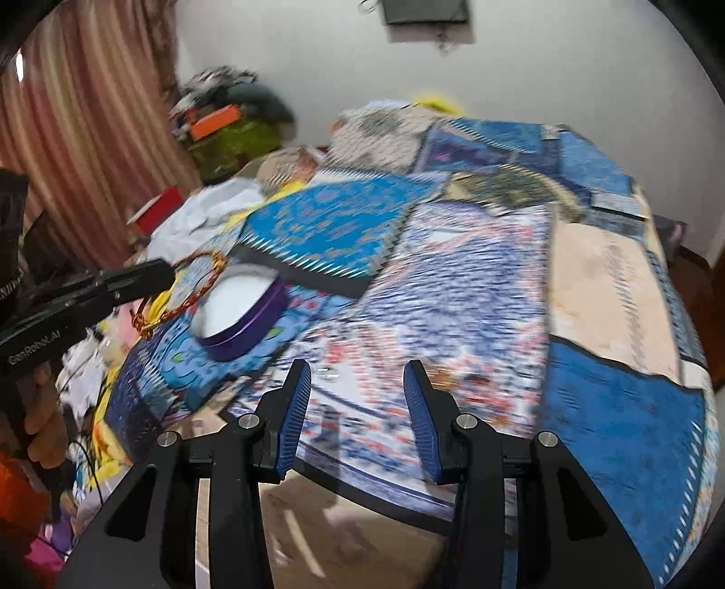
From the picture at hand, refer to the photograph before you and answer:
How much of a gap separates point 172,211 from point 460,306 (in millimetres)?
1302

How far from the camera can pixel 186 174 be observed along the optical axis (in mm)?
1492

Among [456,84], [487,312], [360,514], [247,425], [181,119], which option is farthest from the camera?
[181,119]

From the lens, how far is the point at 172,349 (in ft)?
0.825

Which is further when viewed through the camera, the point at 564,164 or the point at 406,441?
the point at 564,164

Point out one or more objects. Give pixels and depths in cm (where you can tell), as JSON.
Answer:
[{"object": "bangle", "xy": [206, 290]}, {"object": "tin", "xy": [254, 326], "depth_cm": 23.7}, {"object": "small silver ring", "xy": [328, 373]}]

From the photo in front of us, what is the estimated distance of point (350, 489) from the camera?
110mm

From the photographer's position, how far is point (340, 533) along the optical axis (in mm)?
90

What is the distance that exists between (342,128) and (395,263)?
1.685 ft

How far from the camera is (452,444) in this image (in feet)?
0.228

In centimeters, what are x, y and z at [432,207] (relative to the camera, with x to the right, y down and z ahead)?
(9.7, -11.2, 31.8)

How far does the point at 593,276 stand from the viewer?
0.651ft

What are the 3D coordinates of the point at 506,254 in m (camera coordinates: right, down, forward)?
(0.125, -0.036, 0.201)

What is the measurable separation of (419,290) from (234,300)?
17.6 centimetres

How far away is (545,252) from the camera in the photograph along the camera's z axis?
209 mm

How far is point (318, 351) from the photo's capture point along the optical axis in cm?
18.6

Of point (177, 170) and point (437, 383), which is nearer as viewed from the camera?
point (437, 383)

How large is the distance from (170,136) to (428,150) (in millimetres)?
1718
